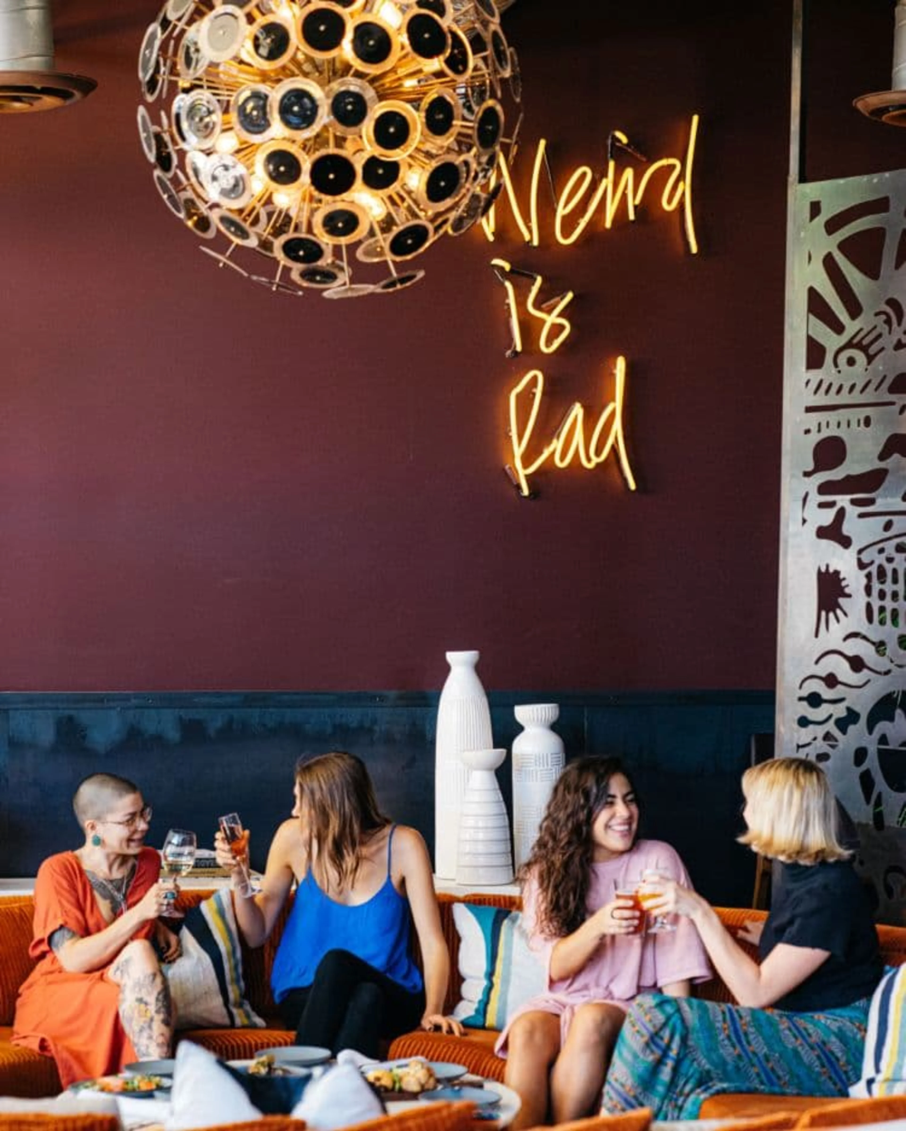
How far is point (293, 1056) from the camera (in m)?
4.64
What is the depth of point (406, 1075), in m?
4.35
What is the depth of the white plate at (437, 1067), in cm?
449.2
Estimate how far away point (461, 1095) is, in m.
4.33
